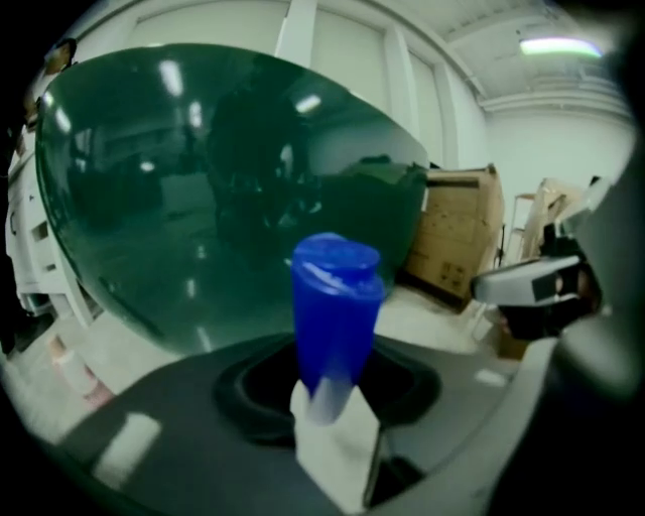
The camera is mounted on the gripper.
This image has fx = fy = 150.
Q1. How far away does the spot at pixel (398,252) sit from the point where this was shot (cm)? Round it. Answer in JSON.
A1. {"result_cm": 43}

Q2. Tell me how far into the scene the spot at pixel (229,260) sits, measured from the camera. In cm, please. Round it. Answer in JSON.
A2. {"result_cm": 20}

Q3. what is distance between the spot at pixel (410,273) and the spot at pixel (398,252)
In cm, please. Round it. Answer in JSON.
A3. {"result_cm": 28}

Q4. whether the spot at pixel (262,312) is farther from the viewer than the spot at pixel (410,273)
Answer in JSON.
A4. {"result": false}

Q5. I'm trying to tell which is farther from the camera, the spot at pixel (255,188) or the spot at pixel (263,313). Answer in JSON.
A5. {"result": "spot at pixel (263,313)"}

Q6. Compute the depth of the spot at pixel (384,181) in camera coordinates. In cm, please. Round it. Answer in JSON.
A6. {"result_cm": 27}

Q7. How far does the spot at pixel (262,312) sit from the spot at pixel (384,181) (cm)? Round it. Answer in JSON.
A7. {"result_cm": 35}

